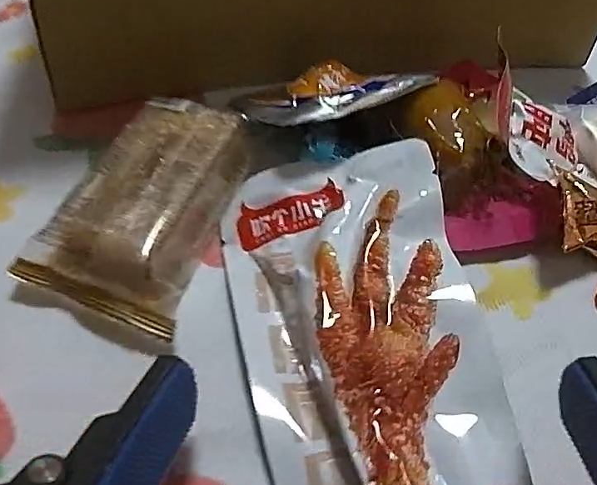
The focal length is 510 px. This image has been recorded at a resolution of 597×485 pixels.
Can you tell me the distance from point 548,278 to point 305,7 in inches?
5.91

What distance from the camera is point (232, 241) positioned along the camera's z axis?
17.4 centimetres

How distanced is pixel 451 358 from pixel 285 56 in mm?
158

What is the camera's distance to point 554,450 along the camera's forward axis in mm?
129

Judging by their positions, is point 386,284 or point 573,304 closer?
point 386,284

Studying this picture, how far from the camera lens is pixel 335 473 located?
0.123m

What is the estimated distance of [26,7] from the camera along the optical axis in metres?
0.300

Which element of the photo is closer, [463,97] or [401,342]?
[401,342]

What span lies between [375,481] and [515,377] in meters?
0.062

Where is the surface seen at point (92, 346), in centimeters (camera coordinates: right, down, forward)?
(-6.5, 3.2, 14.9)

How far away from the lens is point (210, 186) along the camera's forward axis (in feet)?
0.568

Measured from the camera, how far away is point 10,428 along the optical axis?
129 mm

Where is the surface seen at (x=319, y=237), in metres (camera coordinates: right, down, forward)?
(0.006, -0.001, 0.156)

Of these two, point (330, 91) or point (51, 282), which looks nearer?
point (51, 282)

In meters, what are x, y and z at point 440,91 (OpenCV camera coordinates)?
(0.052, -0.057, 0.181)

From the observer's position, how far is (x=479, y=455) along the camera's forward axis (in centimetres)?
11.6

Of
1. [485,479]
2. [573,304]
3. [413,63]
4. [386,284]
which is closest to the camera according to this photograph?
[485,479]

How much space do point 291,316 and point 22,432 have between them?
0.091 m

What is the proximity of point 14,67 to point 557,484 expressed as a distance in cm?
31.7

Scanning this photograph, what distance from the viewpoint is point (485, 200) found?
0.172 meters

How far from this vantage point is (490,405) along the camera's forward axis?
123 mm

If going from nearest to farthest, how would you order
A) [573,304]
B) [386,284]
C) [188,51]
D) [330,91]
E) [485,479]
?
[485,479]
[386,284]
[573,304]
[330,91]
[188,51]

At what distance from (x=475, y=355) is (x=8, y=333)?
14.6cm
